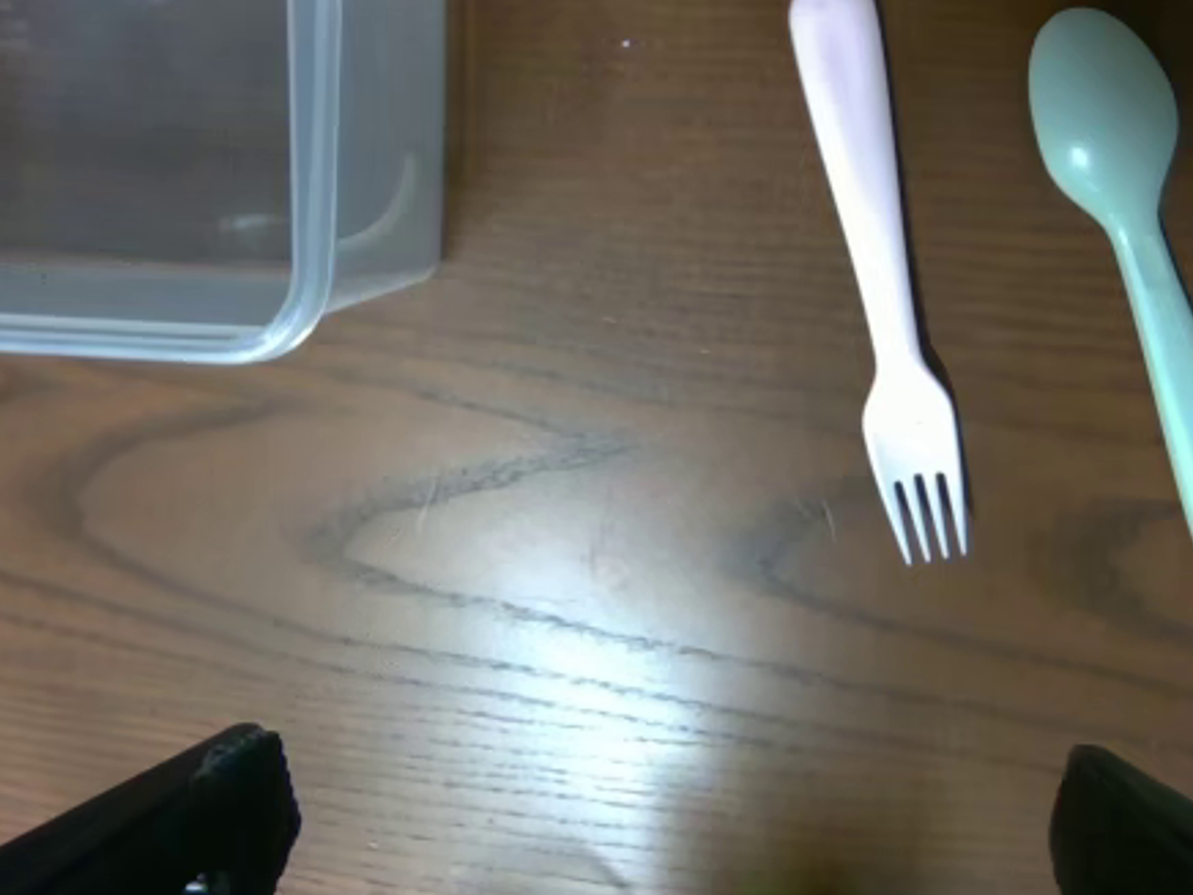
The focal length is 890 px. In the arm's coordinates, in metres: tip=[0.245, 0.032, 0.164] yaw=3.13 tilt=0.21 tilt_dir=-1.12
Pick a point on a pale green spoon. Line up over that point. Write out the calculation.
Pale green spoon: at (1101, 91)
Going straight down, the gripper lands at: (720, 461)
Error right in the picture ≈ 0.094 m
Error up in the picture ≈ 0.100 m
Picture right, in the arm's axes = (cos(yaw), sin(yaw)) = (cos(3.13), sin(3.13)) = (-1.000, 0.012)
Picture up, in the arm's axes = (-sin(yaw), cos(yaw)) = (-0.012, -1.000)
Move = error right × picture right + error up × picture up = 0.094 × (-1.000, 0.012) + 0.100 × (-0.012, -1.000) = (-0.095, -0.099) m
Target = tip + move = (0.245, 0.032) + (-0.095, -0.099) = (0.150, -0.067) m
Length of the move = √((-0.095)² + (-0.099)²) = 0.137 m
Lined up already (within 0.02 m)? 0.137 ≥ 0.02, so no
